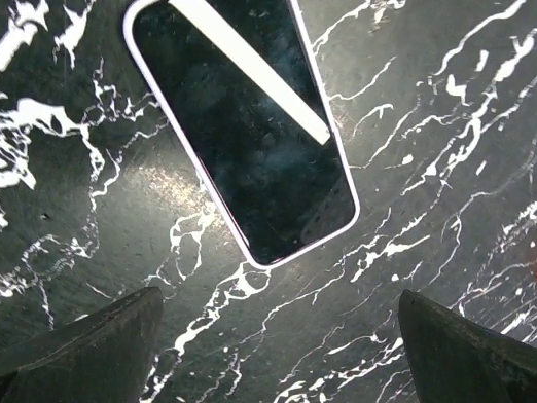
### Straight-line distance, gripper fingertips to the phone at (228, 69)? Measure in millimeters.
109

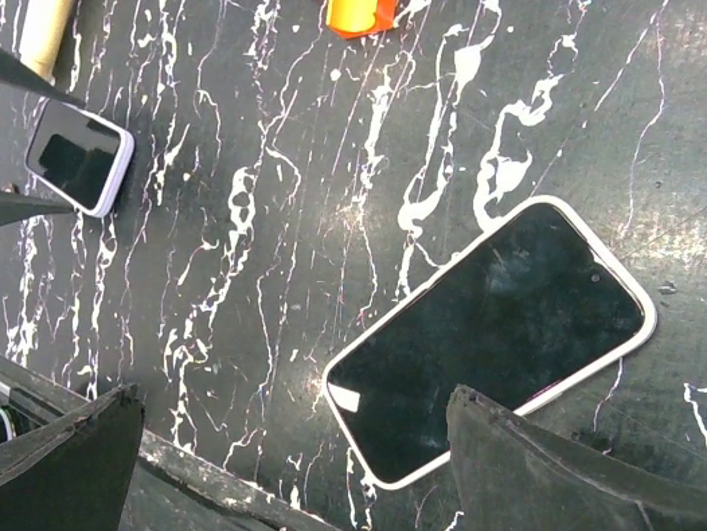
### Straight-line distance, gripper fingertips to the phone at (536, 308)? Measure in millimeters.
131

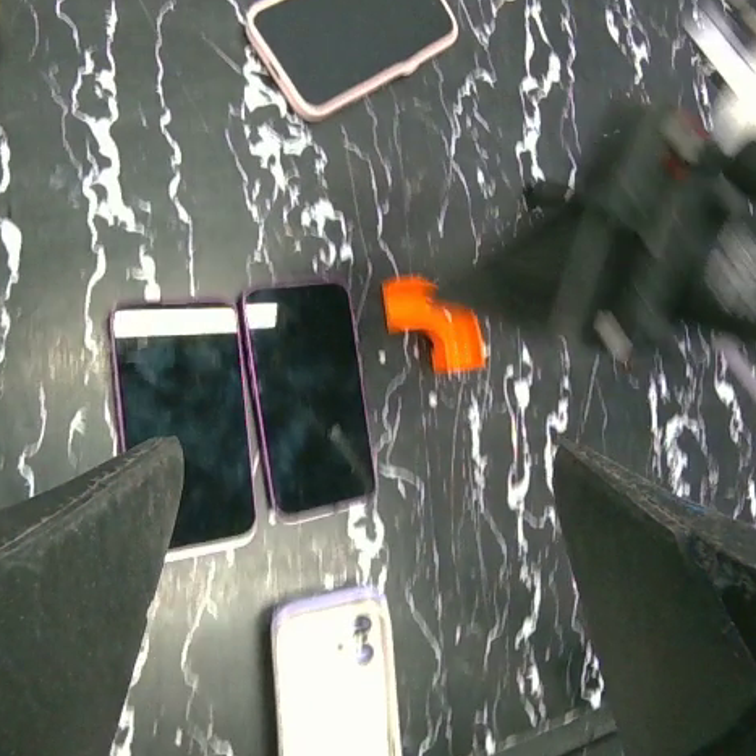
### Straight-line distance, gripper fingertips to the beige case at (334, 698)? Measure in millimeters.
293

